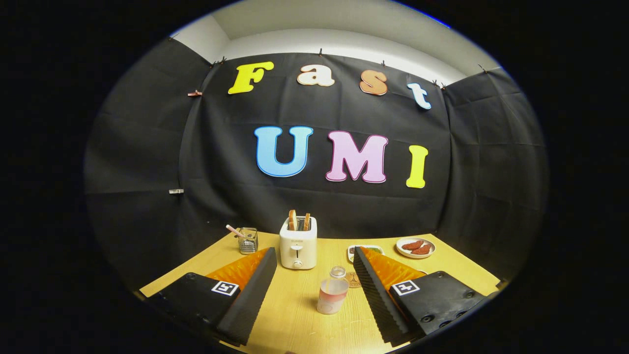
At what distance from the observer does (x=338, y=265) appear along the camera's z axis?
506 mm

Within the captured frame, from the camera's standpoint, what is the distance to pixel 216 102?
29.33 inches

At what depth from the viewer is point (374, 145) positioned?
0.853 m

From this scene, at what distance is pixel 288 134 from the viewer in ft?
2.646

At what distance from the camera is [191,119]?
27.65 inches

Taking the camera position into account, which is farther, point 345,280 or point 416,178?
point 416,178

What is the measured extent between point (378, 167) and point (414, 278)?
847 mm

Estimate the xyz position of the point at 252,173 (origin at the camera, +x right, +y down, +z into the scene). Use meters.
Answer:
(-0.347, -0.061, 0.784)

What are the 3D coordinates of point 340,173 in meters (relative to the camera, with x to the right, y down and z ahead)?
(0.112, -0.058, 0.832)

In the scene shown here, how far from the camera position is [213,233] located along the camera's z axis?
751 millimetres

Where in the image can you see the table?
(300, 314)

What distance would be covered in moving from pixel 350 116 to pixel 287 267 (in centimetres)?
90.3

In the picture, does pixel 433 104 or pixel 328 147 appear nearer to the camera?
pixel 328 147

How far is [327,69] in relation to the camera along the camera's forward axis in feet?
2.749

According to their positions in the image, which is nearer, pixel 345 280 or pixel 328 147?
pixel 345 280

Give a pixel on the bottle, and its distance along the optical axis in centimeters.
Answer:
(332, 291), 23.6 centimeters

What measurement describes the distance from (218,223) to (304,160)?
25.07 inches

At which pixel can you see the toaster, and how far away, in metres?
(298, 243), 0.450 metres

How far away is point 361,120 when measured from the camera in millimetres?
854

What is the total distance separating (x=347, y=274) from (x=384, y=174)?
643 millimetres
